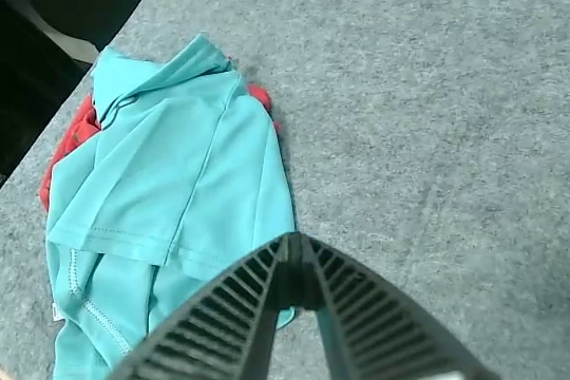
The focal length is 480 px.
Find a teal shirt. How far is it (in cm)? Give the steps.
Location: (163, 195)
Edges: (46, 219), (292, 203)
Apparent span = √((292 - 46)² + (219 - 203)²) = 247 px
Physical span ≈ 17.5 cm
Depth = focal length · physical span / apparent span = 480 · 17.5 / 247 = 34.0 cm
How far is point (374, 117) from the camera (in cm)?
36.3
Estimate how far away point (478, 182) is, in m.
0.316
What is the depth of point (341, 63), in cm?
39.8
